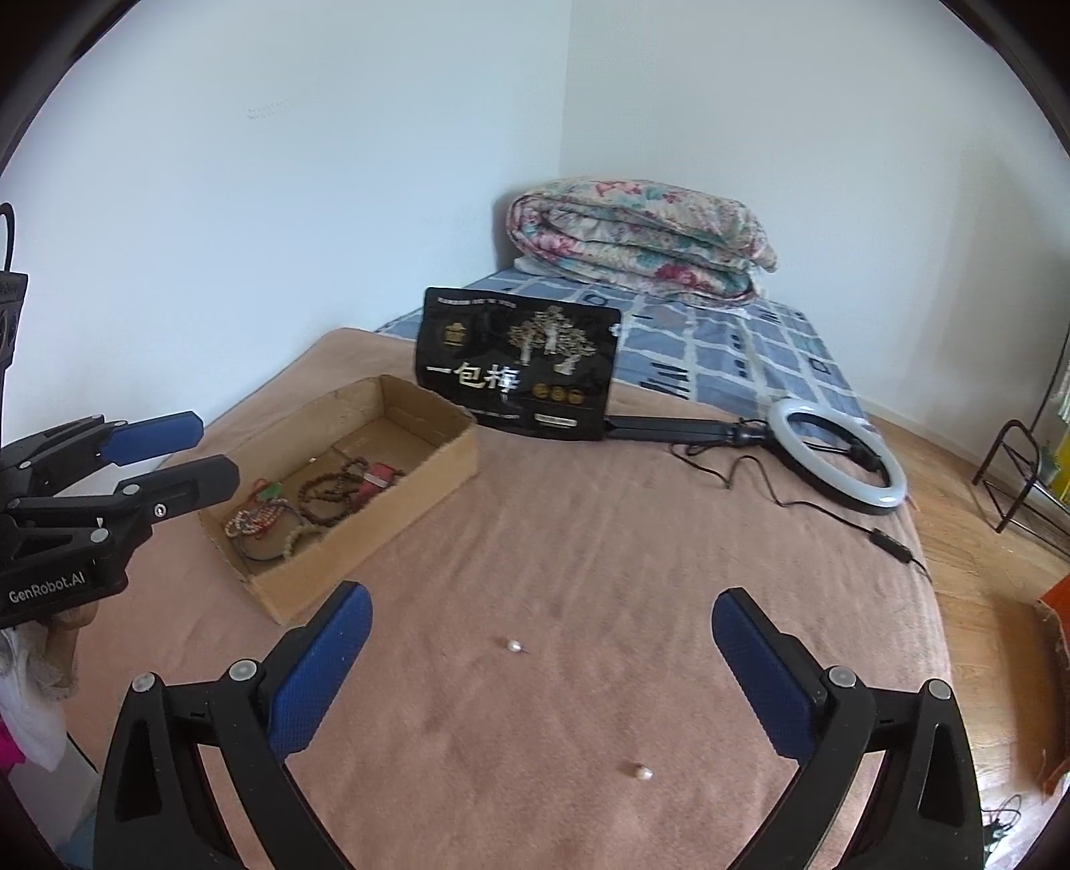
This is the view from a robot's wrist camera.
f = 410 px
In terms of width, is the black foil pouch larger than 20 cm? (yes/no)

No.

In camera terms, the target is the black foil pouch at (529, 367): what left/right, up/down and forward/back move should the cardboard box at (384, 418) make to get there? Measure in cm. No need to be exact.

18 cm to the right, 5 cm up and 2 cm back.

